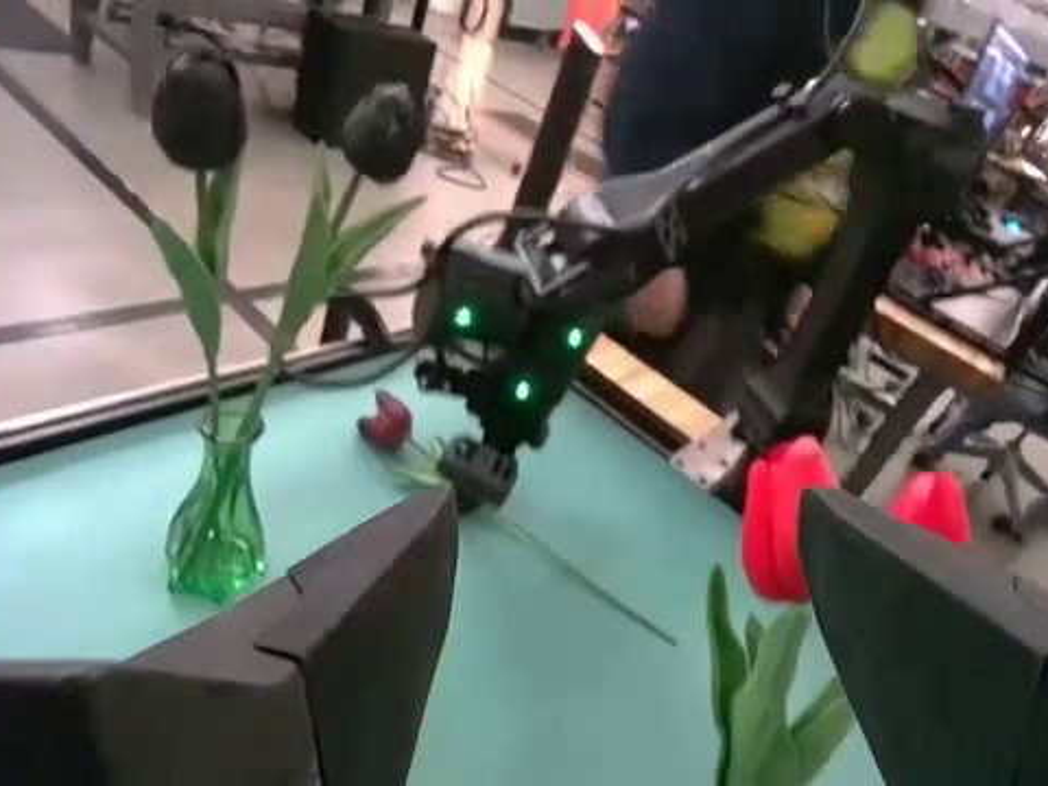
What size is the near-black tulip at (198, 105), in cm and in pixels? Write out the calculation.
Actual size: about 4.3 cm
Opposite edges: (198, 51), (198, 169)
Apparent size = 169 - 51 = 118 px
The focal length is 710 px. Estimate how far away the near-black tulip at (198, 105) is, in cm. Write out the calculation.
Depth = focal length * actual size / apparent size = 710 * 4.3 / 118 = 25.9 cm
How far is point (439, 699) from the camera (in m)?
0.46
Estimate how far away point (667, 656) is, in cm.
55.7
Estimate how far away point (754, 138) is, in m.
0.47
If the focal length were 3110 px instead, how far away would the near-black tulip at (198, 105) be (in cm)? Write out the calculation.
Depth = focal length * actual size / apparent size = 3110 * 4.3 / 118 = 113.3 cm
